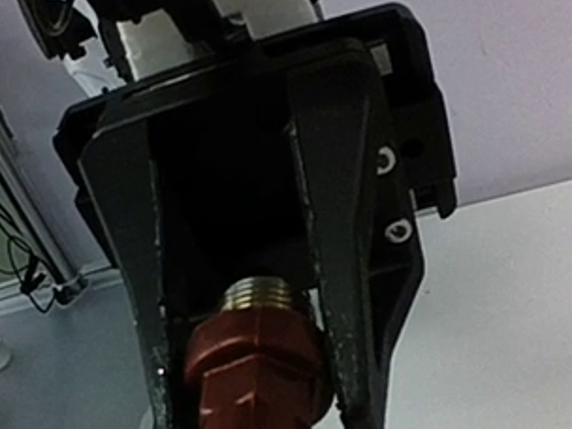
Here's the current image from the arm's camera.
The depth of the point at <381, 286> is 156 millimetres.
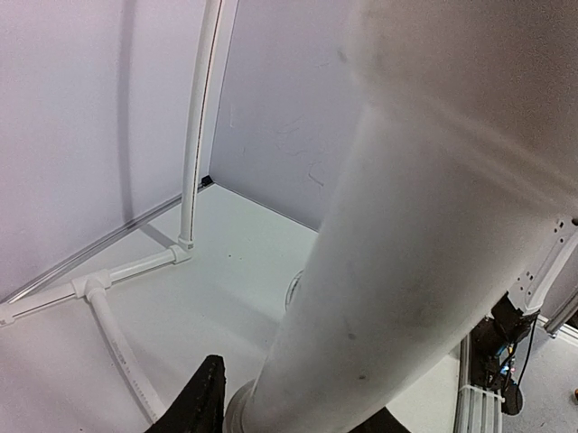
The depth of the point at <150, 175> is 634 millimetres.
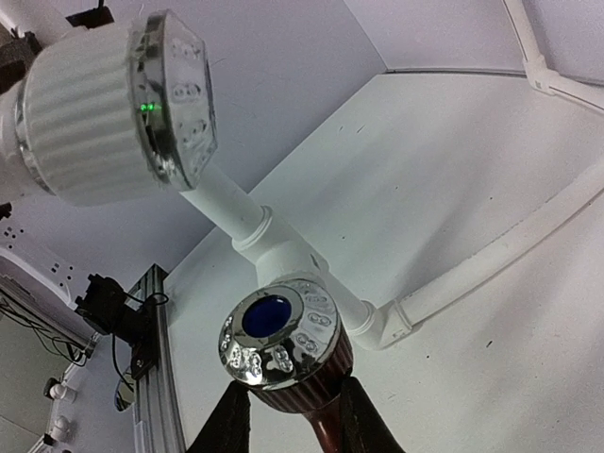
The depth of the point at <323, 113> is 726 millimetres.
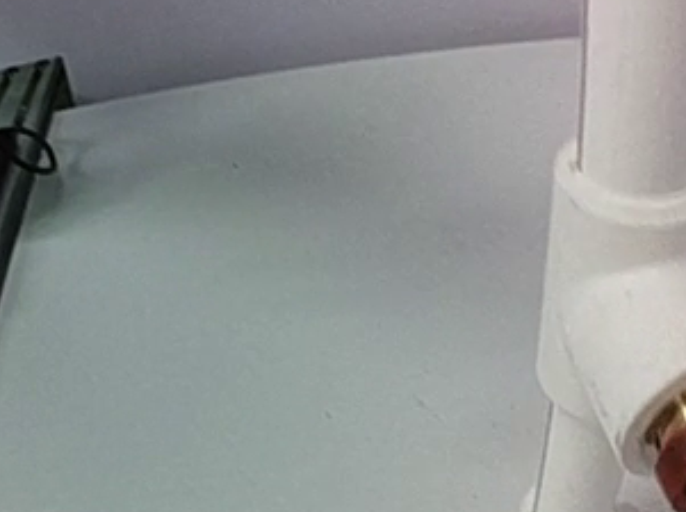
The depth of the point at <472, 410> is 337 millimetres.
